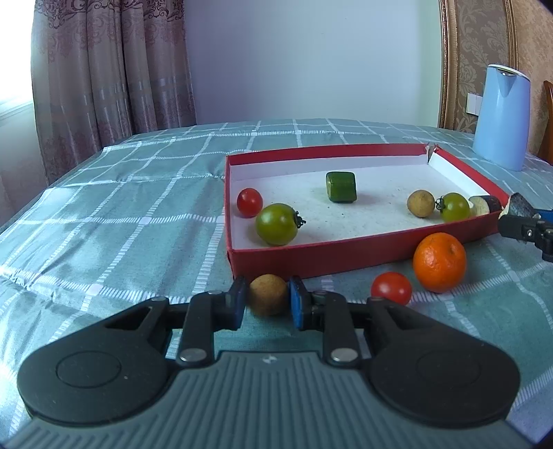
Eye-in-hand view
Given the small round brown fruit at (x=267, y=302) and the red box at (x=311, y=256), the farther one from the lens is the red box.
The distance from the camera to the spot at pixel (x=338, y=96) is 106.6 centimetres.
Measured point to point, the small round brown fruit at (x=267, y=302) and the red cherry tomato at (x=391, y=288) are 7.7 centimetres apart.
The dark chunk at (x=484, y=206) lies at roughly 19.7 centimetres from the camera.
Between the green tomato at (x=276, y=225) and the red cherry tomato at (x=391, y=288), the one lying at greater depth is the green tomato.
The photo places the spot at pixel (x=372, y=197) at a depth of 27.6 centimetres.
